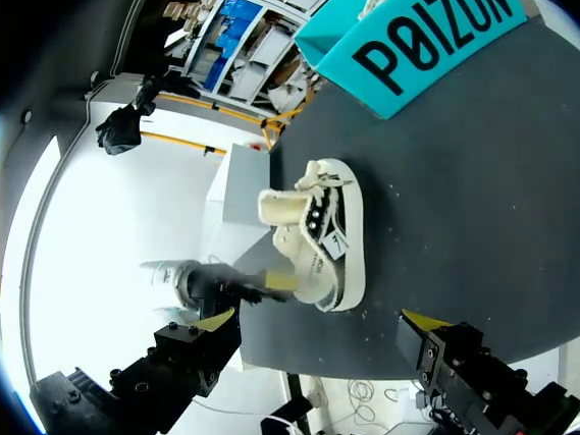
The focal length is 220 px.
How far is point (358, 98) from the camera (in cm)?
26.9
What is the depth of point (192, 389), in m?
0.054
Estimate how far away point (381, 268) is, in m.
0.293
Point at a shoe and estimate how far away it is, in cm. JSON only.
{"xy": [317, 217], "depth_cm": 29.8}
